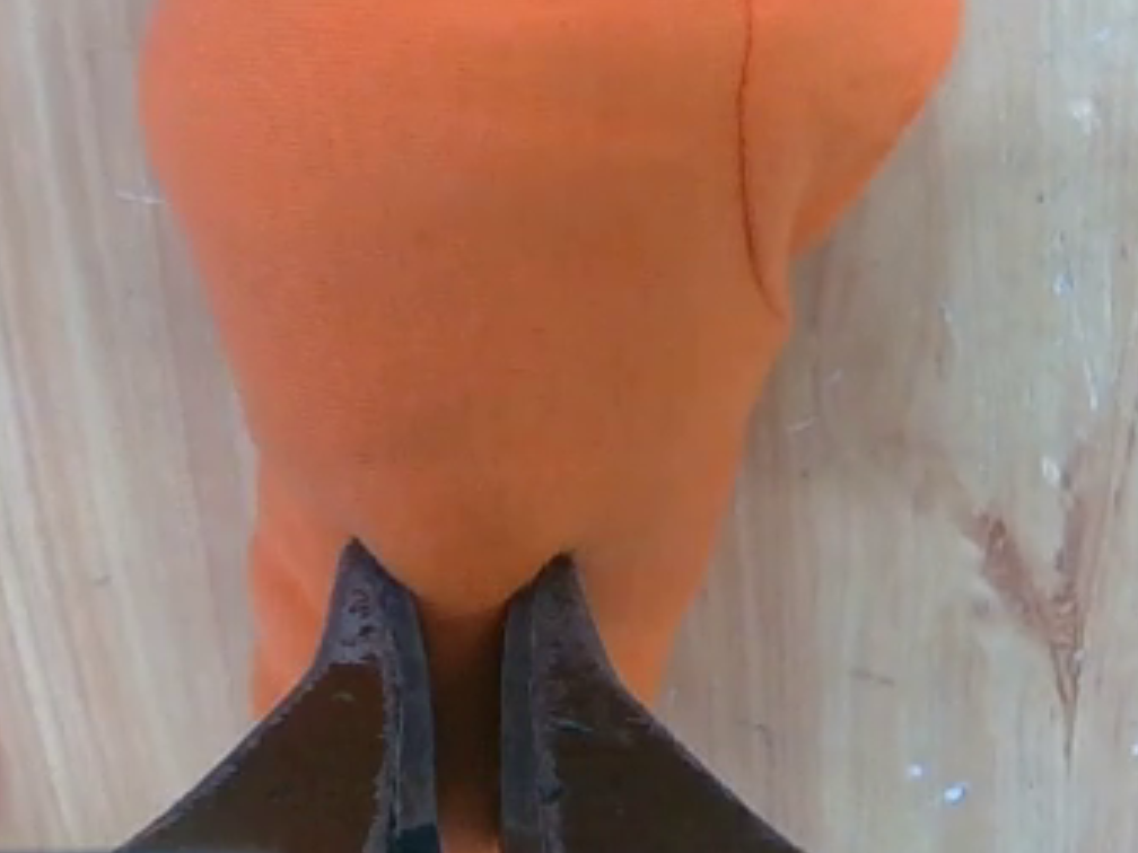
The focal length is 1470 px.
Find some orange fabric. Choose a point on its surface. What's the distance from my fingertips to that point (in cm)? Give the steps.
Where the fingertips would meet: at (476, 581), depth ≈ 14.9 cm
Orange fabric: at (540, 93), depth ≈ 11.0 cm
Ahead = object depth − fingertip depth = 11.0 − 14.9 = -3.9 cm
Right of the fingertips ≈ 0.5 cm
Down from the fingertips ≈ -4.1 cm
Distance = √(ahead² + right² + down²) = √((-3.9)² + 0.5² + (-4.1)²) = 5.7 cm
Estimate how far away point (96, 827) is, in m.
0.219
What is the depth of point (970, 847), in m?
0.169
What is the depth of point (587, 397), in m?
0.124
